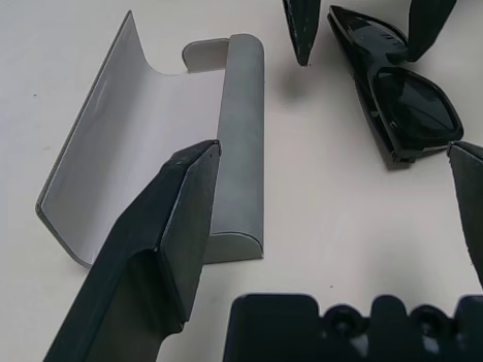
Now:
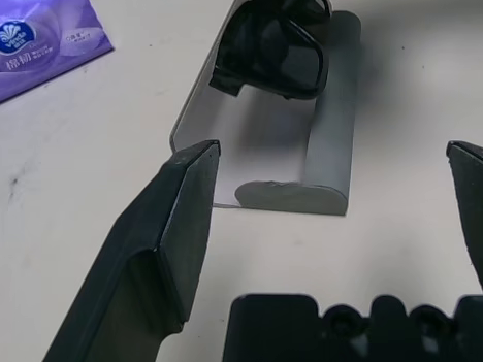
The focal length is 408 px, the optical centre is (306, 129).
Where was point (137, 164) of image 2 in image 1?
[21, 239]
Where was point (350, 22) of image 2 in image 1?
[249, 45]
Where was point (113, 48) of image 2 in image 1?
out of view
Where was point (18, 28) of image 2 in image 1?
out of view
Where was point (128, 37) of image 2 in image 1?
[7, 91]
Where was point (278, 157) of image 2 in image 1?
hidden
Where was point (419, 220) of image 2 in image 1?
[343, 250]
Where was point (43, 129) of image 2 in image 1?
out of view
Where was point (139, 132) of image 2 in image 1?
[22, 200]
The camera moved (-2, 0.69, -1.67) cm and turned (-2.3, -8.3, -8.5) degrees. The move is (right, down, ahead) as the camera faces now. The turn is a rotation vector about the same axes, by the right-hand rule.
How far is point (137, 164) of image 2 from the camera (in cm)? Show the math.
Match in image 1: (21, 239)
Lens distortion: too large to triangulate
Depth ≈ 24.6 cm
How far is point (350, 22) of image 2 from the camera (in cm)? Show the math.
Match in image 1: (249, 45)
Lens distortion: small
Without the rotation = (249, 45) rotated by (2.3, 8.3, 8.5) degrees = (322, 25)
Shift in x = 322 − 350 = -28 px
Pixels from centre = 322 − 306 = 16 px
Depth = (focal length × move right − pixels from centre × move ahead) / shift = (408 × (-2) − 16 × (-1.67)) / (-28) = (-816 − (-26.72)) / (-28) = -789.28 / (-28) = 28.2 cm
